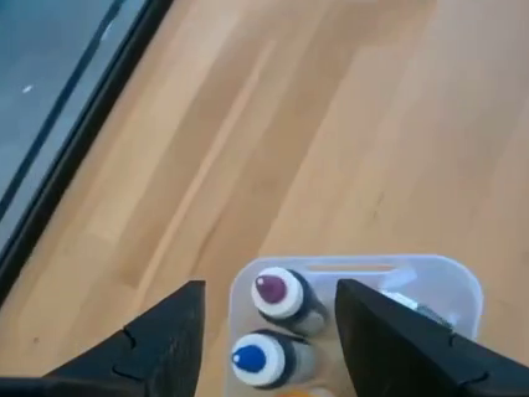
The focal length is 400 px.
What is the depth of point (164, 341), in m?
0.070
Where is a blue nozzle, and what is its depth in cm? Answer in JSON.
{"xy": [250, 355], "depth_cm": 21.9}
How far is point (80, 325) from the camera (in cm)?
38.8
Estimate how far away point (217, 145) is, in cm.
39.3
